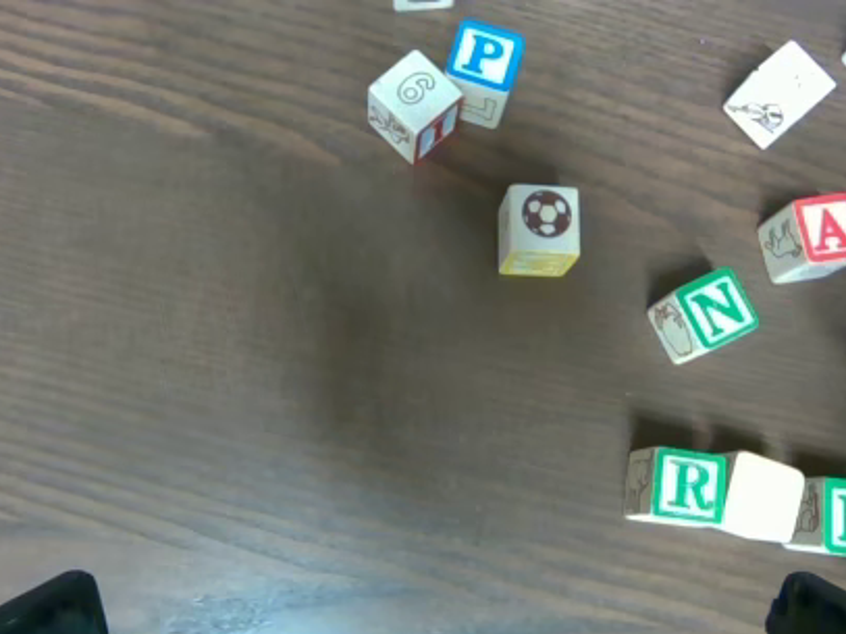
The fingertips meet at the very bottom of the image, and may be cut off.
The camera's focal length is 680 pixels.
The fingertips would come level with the blue-lettered cube at [489, 48] after a forward move of 10.2 inches.
Measured at the fingertips, my distance to the block at [788, 84] is 12.5 inches.
The sideways correction needed to align the end effector with the blue-lettered cube at [489, 48] is 1.0 inches to the right.
